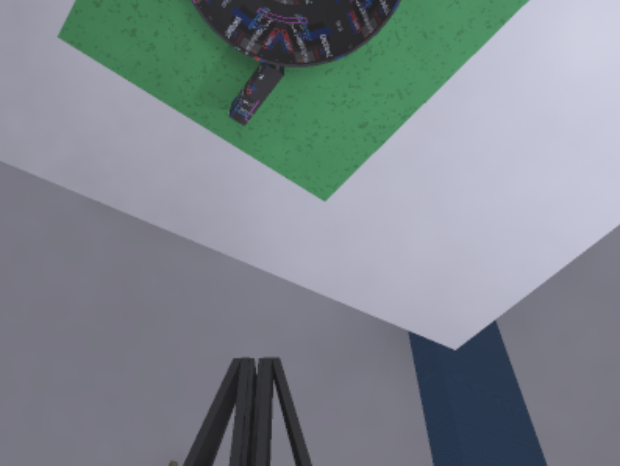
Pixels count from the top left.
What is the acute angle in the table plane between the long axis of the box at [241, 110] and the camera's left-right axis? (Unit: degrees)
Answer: 53
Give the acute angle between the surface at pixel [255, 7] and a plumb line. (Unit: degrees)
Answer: 32
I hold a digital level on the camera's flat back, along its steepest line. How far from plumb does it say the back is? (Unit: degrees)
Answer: 48
